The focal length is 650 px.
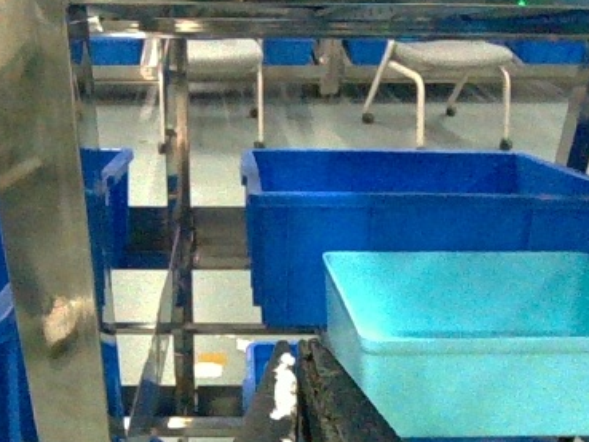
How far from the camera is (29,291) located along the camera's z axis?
270mm

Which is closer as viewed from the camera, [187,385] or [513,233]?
[513,233]

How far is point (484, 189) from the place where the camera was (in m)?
1.08

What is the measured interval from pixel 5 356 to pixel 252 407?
378mm

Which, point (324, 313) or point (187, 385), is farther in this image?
point (187, 385)

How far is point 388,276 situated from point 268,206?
0.16 m

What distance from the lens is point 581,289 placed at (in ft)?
2.60

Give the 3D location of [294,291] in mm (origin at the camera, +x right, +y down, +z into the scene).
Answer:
(-3, 85, 783)

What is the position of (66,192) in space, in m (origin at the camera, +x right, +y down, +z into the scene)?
(-0.092, -0.012, 0.252)

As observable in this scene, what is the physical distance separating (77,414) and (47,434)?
2.0 centimetres

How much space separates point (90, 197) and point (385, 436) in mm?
214

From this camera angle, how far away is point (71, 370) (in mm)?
290

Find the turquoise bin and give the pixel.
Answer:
[519,340]

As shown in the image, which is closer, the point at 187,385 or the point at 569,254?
the point at 569,254

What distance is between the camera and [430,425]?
1.897 ft

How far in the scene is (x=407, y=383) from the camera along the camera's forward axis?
559mm

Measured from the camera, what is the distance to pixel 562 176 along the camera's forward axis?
0.96 meters

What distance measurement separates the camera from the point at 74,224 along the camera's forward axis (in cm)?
25.9
